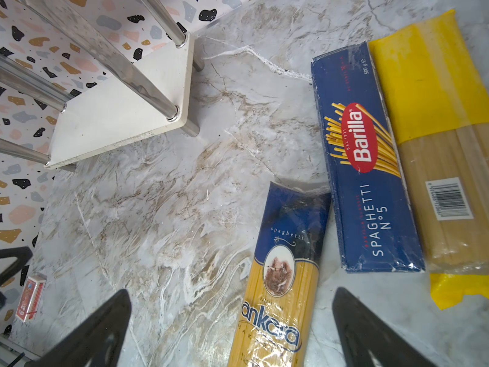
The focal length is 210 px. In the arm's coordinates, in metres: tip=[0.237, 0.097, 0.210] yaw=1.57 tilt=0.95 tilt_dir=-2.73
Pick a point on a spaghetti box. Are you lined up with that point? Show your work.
Spaghetti box: at (376, 227)
Spot straight below the gripper: (303, 279)
Error right in the image ≈ 0.080 m
Error up in the image ≈ 0.047 m
Image right, in the arm's axes = (cos(yaw), sin(yaw)) = (cos(1.57), sin(1.57)) = (0.001, 1.000)
Image up, in the arm's axes = (-sin(yaw), cos(yaw)) = (-1.000, 0.001)
Move = error right × image right + error up × image up = 0.080 × (0.001, 1.000) + 0.047 × (-1.000, 0.001) = (-0.047, 0.080) m
Goal = tip + move = (0.237, 0.097) + (-0.047, 0.080) = (0.190, 0.177) m
Length of the move = √((-0.047)² + 0.080²) = 0.093 m
Lined up (within 0.02 m)? 0.093 ≥ 0.02, so no
